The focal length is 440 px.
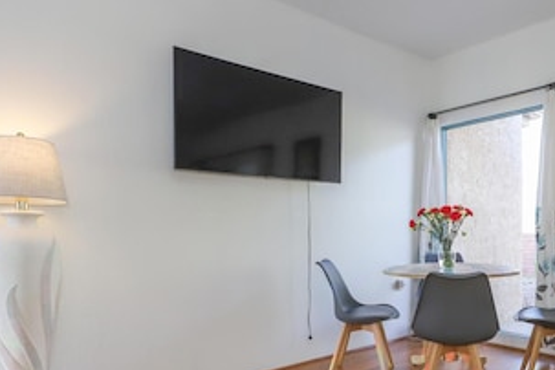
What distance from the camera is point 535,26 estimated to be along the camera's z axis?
336 cm

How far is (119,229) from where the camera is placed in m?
2.81

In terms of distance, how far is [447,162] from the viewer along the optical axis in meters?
4.08

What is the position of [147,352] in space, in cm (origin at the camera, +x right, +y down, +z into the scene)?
(-73, 102, 279)

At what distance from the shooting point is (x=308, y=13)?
363cm

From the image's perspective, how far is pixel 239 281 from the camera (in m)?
3.12

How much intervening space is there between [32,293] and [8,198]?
17.7 inches

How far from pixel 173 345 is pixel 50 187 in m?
1.17

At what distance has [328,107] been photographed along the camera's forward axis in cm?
354

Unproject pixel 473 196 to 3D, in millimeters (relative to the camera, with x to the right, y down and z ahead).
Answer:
(1852, 104, 3833)

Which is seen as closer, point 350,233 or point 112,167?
point 112,167

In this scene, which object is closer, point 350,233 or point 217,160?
point 217,160

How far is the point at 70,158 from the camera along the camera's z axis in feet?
8.96

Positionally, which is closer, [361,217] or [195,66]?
[195,66]

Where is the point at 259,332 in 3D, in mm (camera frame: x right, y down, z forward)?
(-100, 1065, 3158)

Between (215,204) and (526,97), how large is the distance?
2590 millimetres

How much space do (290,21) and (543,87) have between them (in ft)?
6.66

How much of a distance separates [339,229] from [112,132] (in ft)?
5.63

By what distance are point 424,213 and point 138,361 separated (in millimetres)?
2017

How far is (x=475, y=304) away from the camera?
6.92 ft

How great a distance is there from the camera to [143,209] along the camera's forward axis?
289 cm
